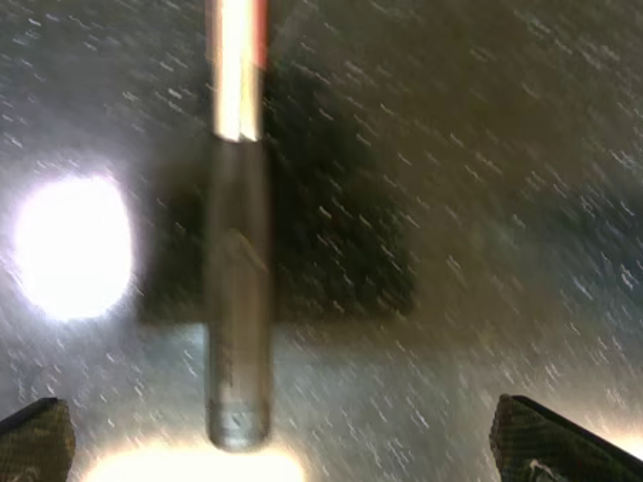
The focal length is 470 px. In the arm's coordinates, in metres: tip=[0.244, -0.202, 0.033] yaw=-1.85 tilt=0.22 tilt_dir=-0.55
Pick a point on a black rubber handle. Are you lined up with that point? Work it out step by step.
Black rubber handle: pixel (238, 284)
Spot straight below the gripper: (279, 346)
Gap right in the image ≈ -0.010 m
Gap up in the image ≈ 0.022 m
Image right, in the arm's axes = (cos(yaw), sin(yaw)) = (cos(-1.85), sin(-1.85)) = (-0.276, -0.961)
Image up, in the arm's axes = (-sin(yaw), cos(yaw)) = (0.961, -0.276)
Move = gap right * image right + gap up * image up = -0.010 * (-0.276, -0.961) + 0.022 * (0.961, -0.276) = (0.024, 0.004) m
Goal = tip + move = (0.244, -0.202) + (0.024, 0.004) = (0.268, -0.198) m
Distance to move = sqrt(0.024^2 + 0.004^2) = 0.024 m
Lined up (within 0.02 m)? 0.024 >= 0.02, so no
